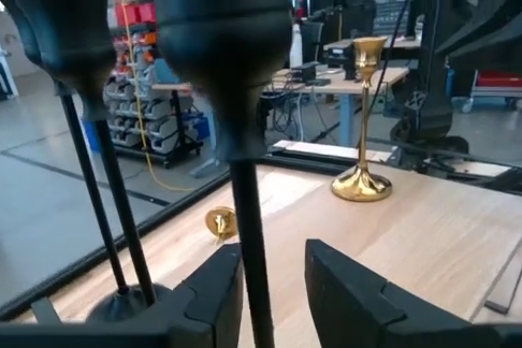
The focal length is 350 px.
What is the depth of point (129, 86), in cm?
324.3
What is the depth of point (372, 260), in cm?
29.1
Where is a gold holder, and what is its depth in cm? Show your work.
Location: (362, 187)
Edges: (361, 38), (361, 201)
Span in the image = 201 - 38 = 163 px
Actual span: about 16.4 cm
Depth = focal length * actual span / span in the image = 350 * 16.4 / 163 = 35.2 cm
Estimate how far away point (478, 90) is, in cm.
394.9
